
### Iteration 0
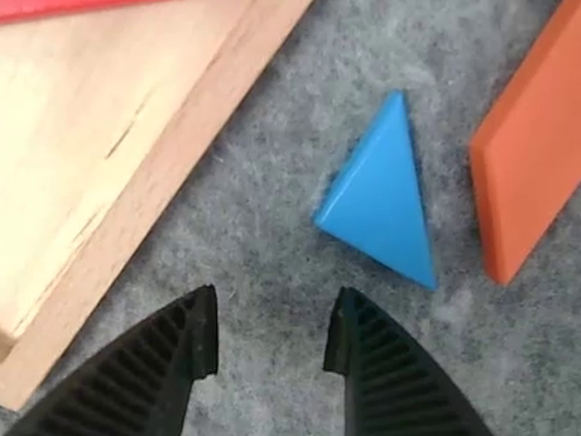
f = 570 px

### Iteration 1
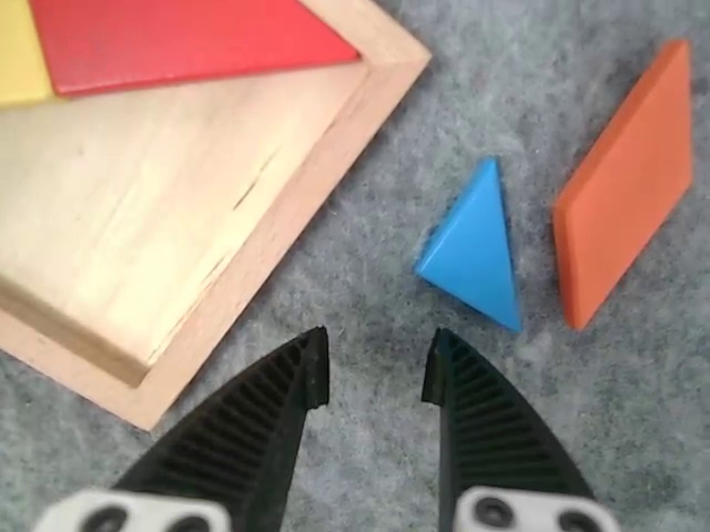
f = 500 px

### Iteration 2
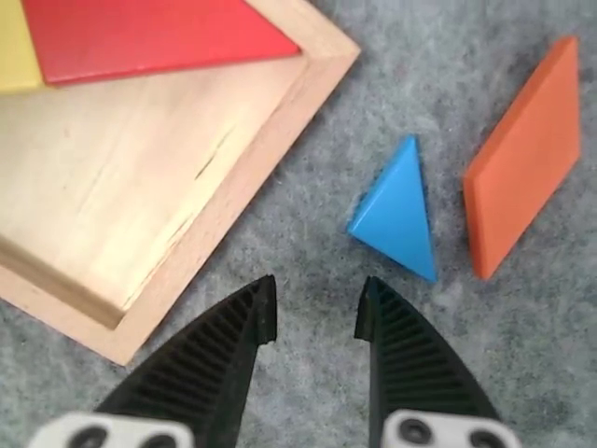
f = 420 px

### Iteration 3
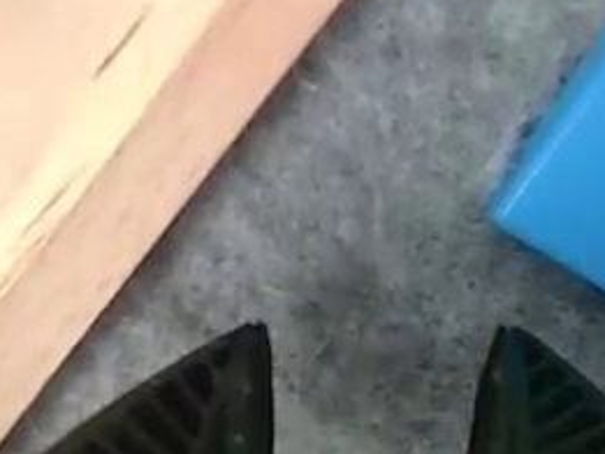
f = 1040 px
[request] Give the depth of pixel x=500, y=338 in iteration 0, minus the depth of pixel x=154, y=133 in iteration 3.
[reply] 33 millimetres
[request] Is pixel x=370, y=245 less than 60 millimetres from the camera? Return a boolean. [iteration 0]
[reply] False
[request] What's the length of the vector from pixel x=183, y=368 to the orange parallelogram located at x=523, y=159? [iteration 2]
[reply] About 109 millimetres
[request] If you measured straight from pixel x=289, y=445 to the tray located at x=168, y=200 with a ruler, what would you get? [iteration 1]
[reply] About 69 millimetres
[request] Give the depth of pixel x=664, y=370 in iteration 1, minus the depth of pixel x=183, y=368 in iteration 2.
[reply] 64 millimetres
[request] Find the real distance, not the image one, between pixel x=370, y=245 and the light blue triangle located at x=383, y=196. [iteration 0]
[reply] About 12 millimetres
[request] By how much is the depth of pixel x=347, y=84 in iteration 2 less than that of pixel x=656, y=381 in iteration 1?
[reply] 26 millimetres
